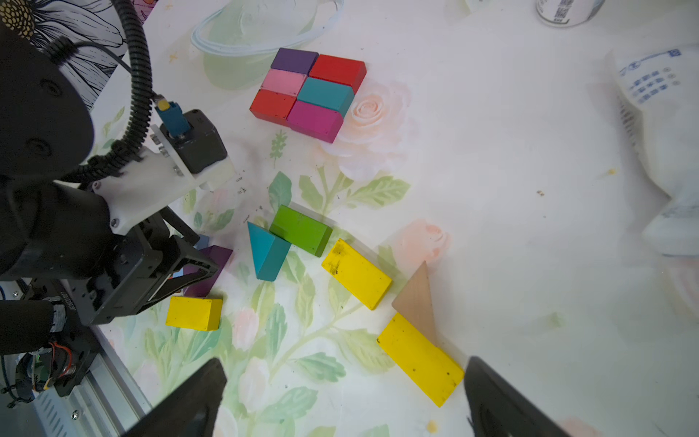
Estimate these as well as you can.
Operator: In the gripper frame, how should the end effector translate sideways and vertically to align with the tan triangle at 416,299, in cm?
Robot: 5.3 right / 3.6 down
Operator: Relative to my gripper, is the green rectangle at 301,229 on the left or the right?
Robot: left
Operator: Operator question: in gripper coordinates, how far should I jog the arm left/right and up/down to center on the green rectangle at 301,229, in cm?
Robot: 4.3 left / 2.1 down
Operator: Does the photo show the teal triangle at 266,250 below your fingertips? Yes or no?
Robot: no
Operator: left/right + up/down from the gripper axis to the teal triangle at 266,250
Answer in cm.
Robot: 7.4 left / 3.3 down
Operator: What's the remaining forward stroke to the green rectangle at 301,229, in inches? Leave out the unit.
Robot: 6.0
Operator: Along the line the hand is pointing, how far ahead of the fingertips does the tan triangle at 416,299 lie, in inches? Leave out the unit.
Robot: 3.0
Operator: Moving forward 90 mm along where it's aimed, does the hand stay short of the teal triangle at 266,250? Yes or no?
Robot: yes
